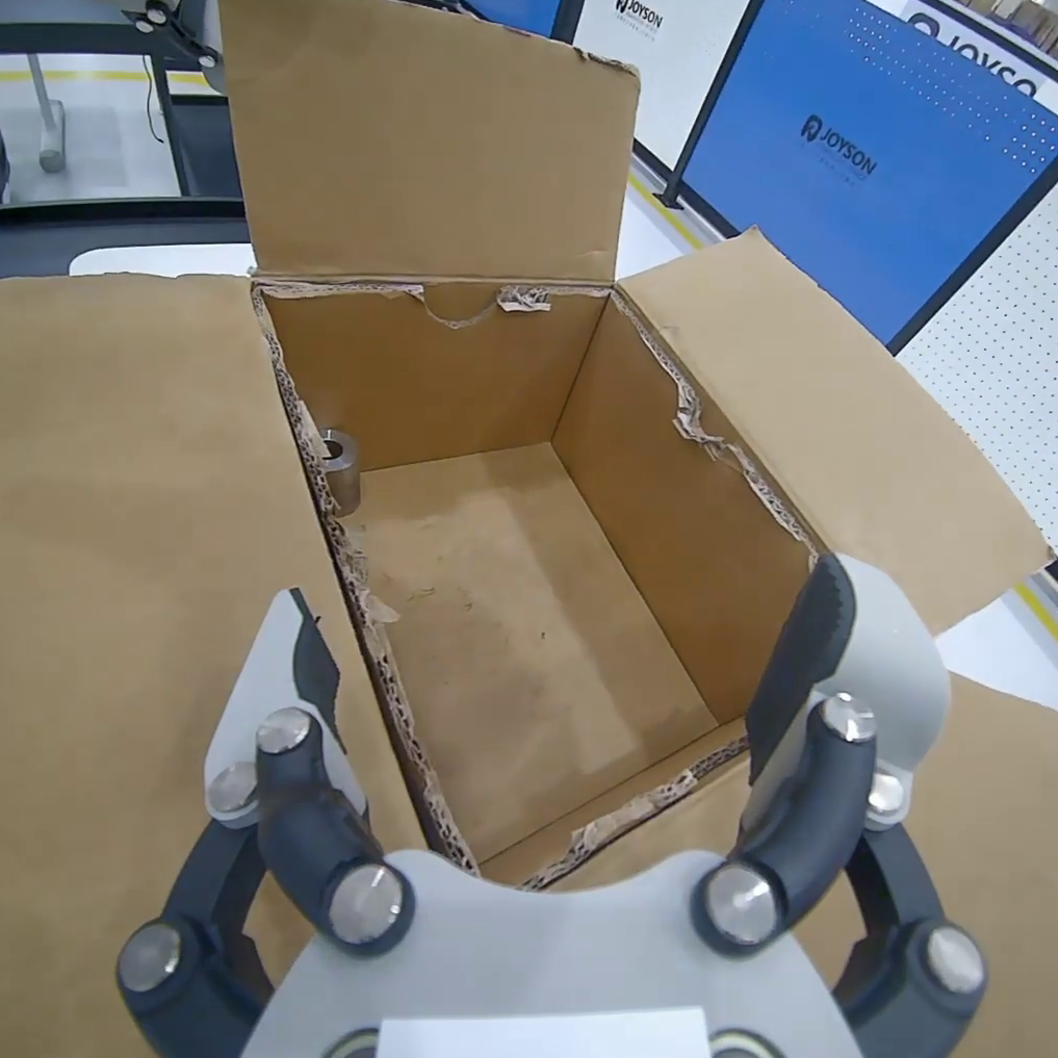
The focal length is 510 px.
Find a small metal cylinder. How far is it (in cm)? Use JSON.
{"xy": [349, 460], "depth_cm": 33.8}
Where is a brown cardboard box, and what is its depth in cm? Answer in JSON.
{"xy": [603, 483], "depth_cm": 42.4}
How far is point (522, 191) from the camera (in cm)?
28.8
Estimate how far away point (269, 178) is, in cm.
22.8
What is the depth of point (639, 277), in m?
0.365
